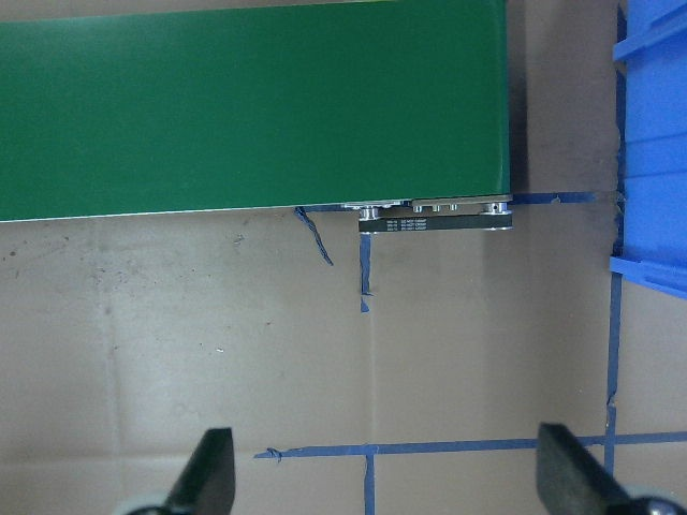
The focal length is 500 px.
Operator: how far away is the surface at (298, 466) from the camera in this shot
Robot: 48.6 cm
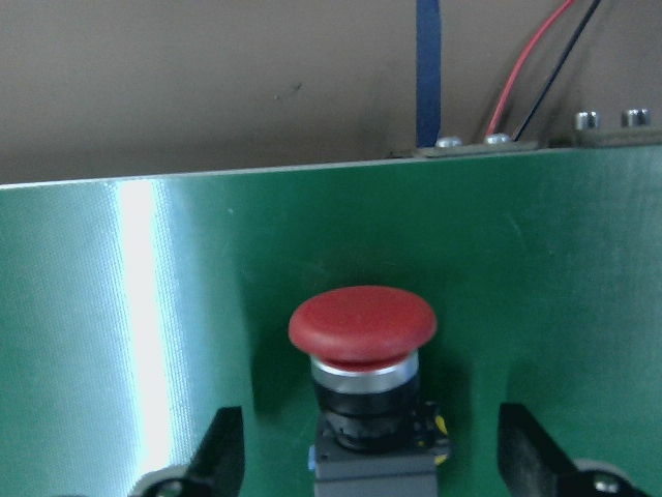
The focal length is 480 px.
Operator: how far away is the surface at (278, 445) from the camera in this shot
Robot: 15.6 cm
